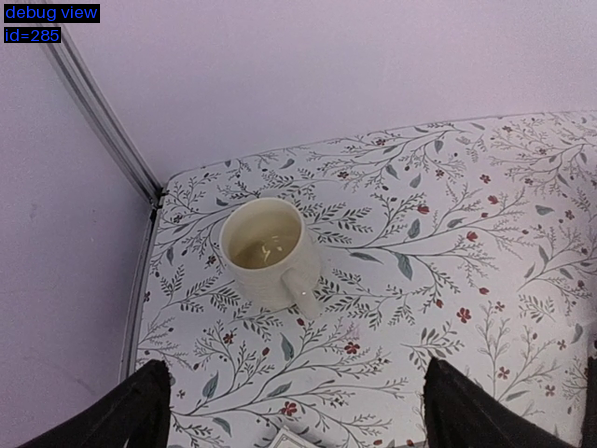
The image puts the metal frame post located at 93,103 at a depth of 38.2 centimetres.
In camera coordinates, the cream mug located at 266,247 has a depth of 38.3 centimetres.
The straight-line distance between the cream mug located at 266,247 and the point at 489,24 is 45.6 centimetres.
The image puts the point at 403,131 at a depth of 49.3 centimetres.
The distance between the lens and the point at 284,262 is 28.9 centimetres.
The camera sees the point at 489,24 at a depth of 34.9 centimetres.
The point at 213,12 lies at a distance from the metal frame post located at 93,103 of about 21.7 centimetres.
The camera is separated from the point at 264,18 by 34.9 centimetres.
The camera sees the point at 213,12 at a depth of 33.5 centimetres.
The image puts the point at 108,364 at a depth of 35.7 centimetres.
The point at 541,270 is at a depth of 30.6 centimetres.
